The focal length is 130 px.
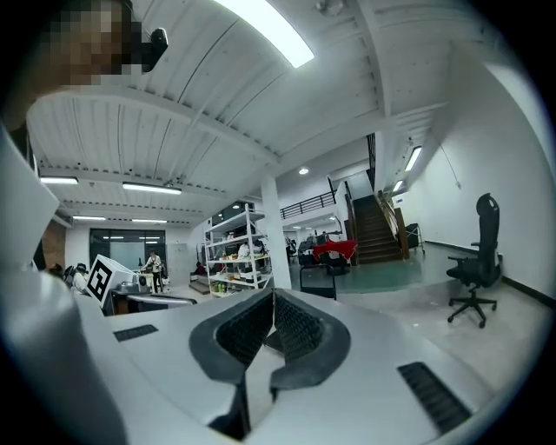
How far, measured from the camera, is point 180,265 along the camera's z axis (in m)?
4.955

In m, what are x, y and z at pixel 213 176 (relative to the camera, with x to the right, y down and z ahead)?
(-1.406, -1.112, 2.678)

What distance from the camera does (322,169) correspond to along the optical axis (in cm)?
721.8

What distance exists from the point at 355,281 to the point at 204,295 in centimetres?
396.2

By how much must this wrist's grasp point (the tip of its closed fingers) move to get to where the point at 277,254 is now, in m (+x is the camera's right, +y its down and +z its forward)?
(0.030, 0.477, 2.307)

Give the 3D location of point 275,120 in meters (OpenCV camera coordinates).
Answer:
(-0.007, -1.496, 1.578)

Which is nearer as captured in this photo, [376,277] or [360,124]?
[360,124]

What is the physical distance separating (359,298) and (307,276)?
1.742m

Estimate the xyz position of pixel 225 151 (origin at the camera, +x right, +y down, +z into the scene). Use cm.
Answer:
(-88.3, -128.8, 203.1)

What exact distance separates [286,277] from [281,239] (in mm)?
730

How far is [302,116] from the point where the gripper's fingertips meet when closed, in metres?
2.187

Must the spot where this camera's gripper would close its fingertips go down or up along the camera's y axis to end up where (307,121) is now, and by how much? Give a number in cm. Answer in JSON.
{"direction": "up", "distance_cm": 160.9}

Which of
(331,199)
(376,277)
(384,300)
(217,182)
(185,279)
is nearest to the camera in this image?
(384,300)

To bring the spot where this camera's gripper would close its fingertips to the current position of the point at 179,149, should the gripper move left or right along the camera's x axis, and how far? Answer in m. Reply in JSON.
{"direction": "left", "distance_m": 1.440}

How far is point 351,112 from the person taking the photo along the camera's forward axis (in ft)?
4.720

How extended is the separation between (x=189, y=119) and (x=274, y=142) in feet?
4.368

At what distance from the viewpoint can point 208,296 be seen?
3207 mm

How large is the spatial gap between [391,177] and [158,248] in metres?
9.655

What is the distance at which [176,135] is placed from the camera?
1.408 m

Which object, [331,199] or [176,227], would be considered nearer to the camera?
[176,227]

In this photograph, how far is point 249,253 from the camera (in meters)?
2.310

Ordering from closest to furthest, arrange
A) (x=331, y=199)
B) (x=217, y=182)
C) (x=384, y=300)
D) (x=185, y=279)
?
(x=384, y=300) < (x=217, y=182) < (x=185, y=279) < (x=331, y=199)

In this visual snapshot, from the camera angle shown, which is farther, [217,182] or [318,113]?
[217,182]

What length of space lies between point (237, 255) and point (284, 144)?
2286mm

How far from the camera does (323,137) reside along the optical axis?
1899 millimetres

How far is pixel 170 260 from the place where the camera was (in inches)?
183.83

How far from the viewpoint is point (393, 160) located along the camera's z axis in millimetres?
2473
